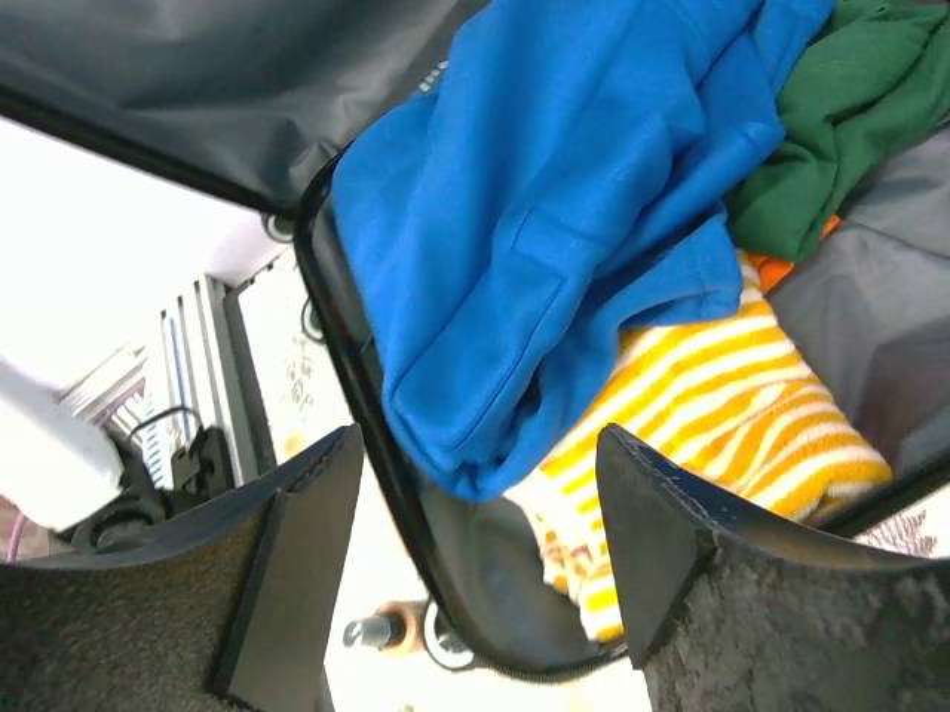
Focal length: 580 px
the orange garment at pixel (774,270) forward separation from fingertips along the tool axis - 17.1 centimeters.
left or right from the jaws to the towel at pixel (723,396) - Right.
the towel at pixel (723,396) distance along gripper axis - 9.8 centimeters.
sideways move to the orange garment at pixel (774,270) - 16.8 centimeters to the right.
